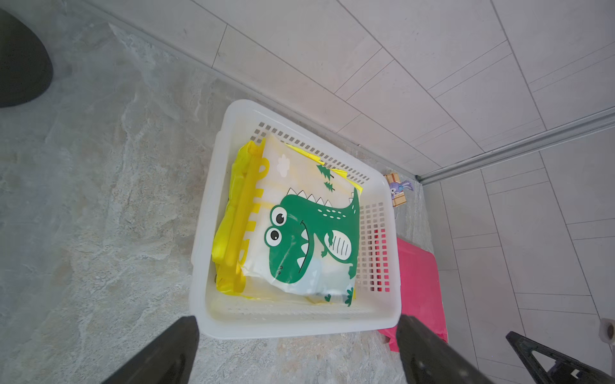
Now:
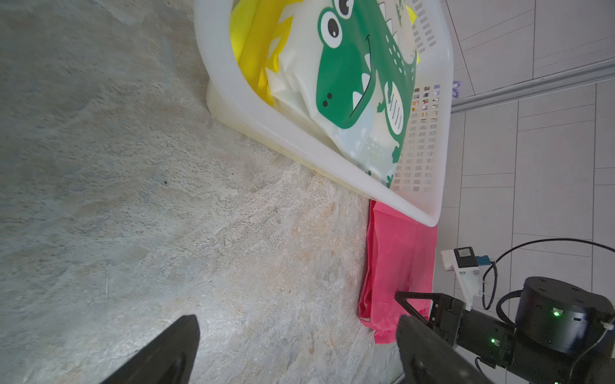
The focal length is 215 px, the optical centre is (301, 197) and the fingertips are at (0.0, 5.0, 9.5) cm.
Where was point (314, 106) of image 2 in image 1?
[271, 277]
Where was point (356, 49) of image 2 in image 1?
[293, 236]
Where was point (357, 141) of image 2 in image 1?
[311, 281]
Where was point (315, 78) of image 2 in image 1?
[267, 265]
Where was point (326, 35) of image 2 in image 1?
[270, 241]
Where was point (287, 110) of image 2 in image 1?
[254, 284]
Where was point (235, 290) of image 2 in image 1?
out of view
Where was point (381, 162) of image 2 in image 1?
[338, 283]
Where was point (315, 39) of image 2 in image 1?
[264, 247]
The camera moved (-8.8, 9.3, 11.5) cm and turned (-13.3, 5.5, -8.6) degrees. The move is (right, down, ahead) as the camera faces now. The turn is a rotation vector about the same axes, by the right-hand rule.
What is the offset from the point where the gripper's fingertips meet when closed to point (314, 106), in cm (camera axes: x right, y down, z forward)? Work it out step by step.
Same point in image 1: (271, 277)
Lens distortion: small, but non-square pixels can throw off triangulation
Depth by eye: about 17.2 cm
Right of the camera: about 1.0 cm
Down from the camera: about -6.8 cm
Offset = (right, down, depth) - fingertips = (1.0, -6.8, 17.2) - (0.0, 5.0, 9.5) = (1.0, -11.8, 7.7) cm
Between the fingers? no
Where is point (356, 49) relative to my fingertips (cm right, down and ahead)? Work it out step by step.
Same point in image 1: (293, 236)
Lens distortion: small, but non-square pixels can throw off triangulation
Depth by eye: about 18.4 cm
Right of the camera: about 4.7 cm
Down from the camera: about -11.9 cm
Offset = (right, down, depth) - fingertips = (4.7, -11.9, 18.4) - (0.0, 5.0, 9.5) = (4.7, -16.9, 8.9) cm
Between the fingers? no
